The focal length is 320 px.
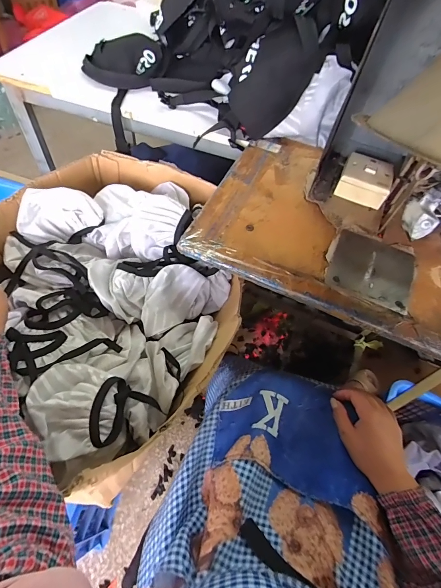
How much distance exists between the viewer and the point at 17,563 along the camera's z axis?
202 mm

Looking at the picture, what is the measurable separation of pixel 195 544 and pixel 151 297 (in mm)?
353

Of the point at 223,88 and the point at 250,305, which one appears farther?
the point at 250,305

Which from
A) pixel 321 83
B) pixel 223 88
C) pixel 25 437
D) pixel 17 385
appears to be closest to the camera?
pixel 25 437

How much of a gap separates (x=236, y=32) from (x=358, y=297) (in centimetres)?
70.6

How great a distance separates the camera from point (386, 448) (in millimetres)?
441

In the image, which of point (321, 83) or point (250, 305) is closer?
point (321, 83)

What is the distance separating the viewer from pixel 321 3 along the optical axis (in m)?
0.61

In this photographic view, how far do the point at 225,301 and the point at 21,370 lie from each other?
0.33 m

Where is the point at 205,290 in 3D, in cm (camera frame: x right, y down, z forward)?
(-2.7, -0.5, 57.6)

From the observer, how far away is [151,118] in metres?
0.77

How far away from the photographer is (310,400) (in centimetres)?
51.4

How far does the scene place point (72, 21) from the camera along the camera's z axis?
3.494ft

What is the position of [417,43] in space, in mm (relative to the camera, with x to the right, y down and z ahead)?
(315, -399, 515)

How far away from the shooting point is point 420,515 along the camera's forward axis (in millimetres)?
391

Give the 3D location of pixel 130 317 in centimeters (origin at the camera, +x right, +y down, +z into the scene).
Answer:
(-15.4, 4.0, 53.1)

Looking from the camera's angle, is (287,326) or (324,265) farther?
(287,326)

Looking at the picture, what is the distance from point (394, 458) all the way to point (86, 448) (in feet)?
1.35

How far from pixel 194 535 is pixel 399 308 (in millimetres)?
427

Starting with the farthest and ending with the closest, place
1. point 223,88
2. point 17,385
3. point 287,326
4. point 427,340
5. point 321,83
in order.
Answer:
point 287,326 → point 223,88 → point 321,83 → point 427,340 → point 17,385

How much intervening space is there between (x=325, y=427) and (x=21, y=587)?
1.371 ft

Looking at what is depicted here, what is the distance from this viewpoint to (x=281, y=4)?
0.61 meters

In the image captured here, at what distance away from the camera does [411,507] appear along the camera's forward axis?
15.62 inches
